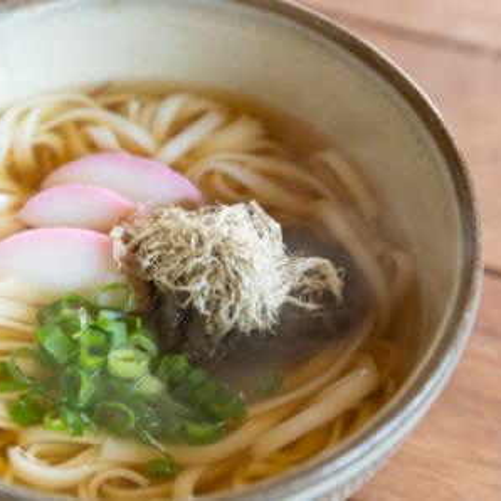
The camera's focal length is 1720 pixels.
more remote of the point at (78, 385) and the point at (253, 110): The point at (253, 110)
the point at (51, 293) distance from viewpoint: 0.497 m
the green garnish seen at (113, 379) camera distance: 0.472 m
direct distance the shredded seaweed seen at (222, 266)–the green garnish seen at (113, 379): 0.045 m
